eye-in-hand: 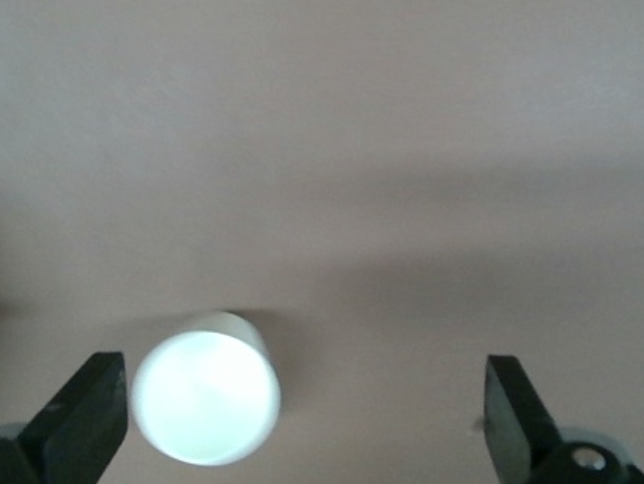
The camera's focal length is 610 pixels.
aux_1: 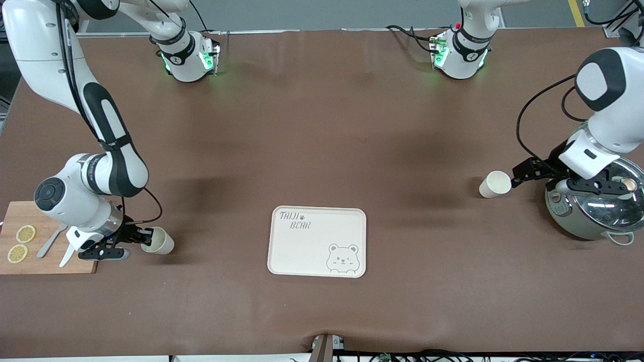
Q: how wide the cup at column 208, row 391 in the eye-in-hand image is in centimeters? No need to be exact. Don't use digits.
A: eight centimetres
